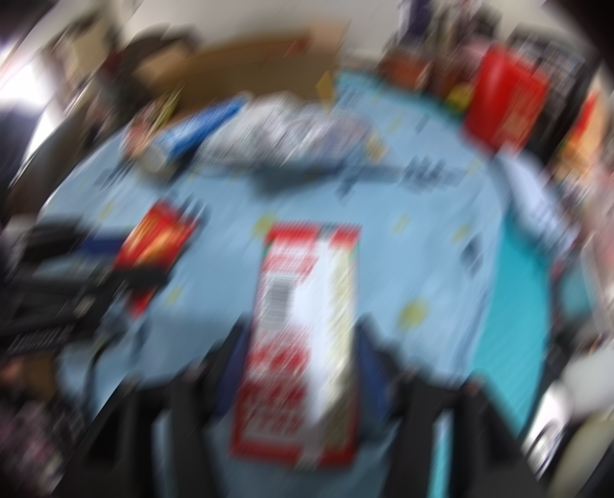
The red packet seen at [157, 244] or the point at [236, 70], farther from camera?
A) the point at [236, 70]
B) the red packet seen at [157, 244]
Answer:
A
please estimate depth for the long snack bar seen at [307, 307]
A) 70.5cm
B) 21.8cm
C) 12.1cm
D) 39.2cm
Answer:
C
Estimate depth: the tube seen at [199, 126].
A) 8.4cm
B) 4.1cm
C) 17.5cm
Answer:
C
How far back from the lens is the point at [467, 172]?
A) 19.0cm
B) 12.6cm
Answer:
A
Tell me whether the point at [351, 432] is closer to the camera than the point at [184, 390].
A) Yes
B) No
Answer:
B
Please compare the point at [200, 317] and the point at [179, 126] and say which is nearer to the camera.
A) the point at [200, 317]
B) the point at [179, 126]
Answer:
A
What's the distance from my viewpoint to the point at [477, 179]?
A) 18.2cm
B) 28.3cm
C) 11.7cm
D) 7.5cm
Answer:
A
